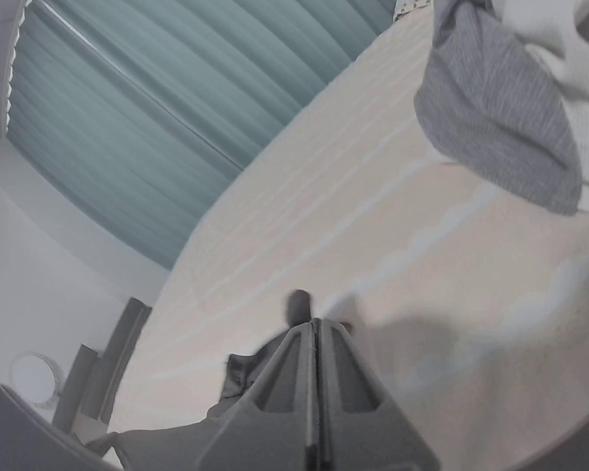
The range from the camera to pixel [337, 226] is 237 millimetres.
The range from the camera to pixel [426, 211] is 156 millimetres.
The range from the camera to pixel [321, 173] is 347 millimetres.
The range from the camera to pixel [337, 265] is 206 millimetres.
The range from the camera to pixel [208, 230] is 903 millimetres.
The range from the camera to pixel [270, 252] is 334 millimetres.
